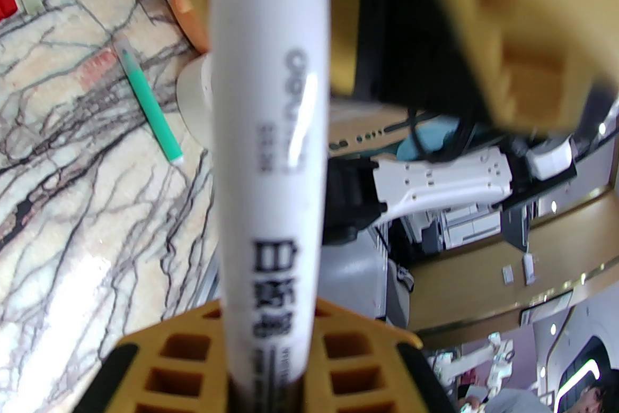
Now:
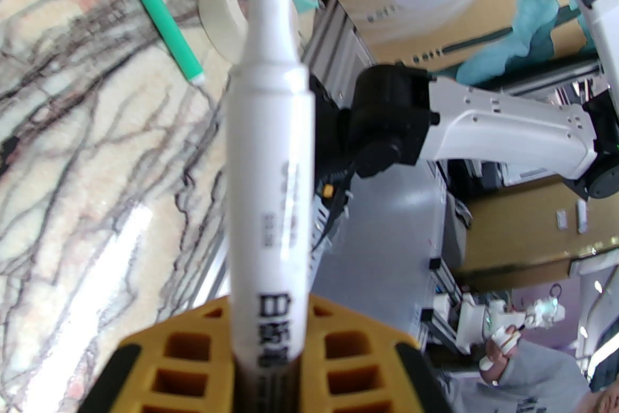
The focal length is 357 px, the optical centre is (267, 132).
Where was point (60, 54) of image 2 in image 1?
[66, 130]
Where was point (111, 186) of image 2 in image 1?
[109, 250]
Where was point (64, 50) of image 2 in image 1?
[69, 126]
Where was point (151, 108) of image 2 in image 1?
[140, 184]
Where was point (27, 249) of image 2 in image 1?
[40, 301]
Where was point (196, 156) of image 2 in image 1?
[176, 227]
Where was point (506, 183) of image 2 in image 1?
[448, 246]
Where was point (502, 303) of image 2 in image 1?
[449, 356]
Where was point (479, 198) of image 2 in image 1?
[421, 262]
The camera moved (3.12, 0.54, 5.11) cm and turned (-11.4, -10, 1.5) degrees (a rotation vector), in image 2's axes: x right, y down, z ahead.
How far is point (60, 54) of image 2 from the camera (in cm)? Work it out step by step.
Match in image 1: (66, 130)
Lens distortion: too large to triangulate
Depth ≈ 21.0 cm
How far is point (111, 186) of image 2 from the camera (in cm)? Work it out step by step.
Match in image 1: (109, 250)
Lens distortion: too large to triangulate
Depth ≈ 22.2 cm
